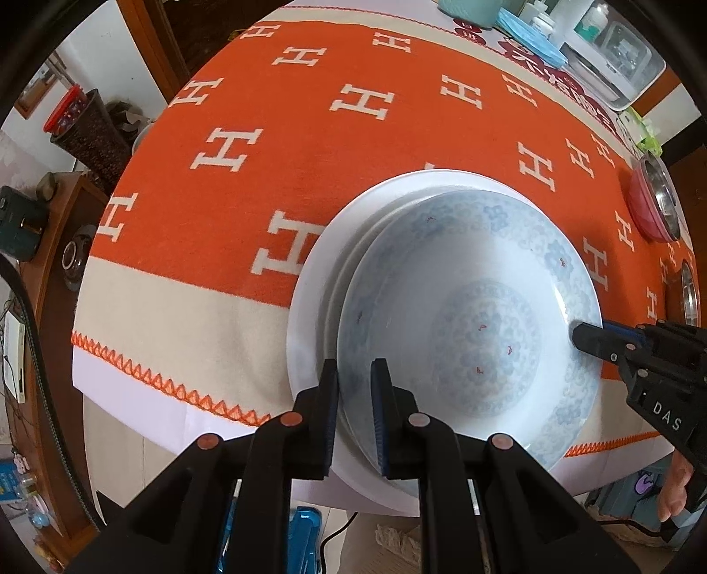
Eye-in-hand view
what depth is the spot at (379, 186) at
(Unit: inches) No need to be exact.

roughly 6 in

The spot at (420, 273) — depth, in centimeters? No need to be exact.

roughly 14 cm

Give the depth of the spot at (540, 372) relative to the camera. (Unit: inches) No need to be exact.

roughly 6 in

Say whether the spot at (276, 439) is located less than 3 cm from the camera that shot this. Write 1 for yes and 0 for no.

0

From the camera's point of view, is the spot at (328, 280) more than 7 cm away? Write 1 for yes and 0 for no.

1

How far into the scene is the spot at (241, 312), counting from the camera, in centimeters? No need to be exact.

roughly 15 cm

